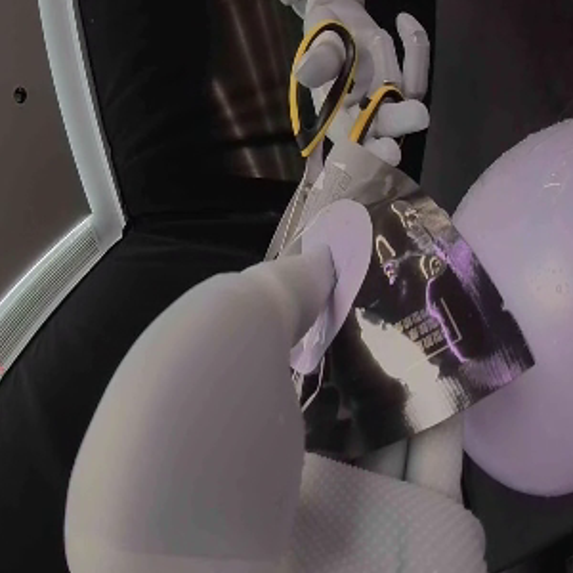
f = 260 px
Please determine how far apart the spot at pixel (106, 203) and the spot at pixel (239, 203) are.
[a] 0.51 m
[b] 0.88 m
[b]
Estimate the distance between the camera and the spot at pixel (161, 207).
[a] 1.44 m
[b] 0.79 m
[a]
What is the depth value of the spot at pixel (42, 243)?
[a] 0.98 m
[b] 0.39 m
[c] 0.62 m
[a]
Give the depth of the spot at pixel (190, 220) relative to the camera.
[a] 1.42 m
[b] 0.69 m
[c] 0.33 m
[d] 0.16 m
[a]
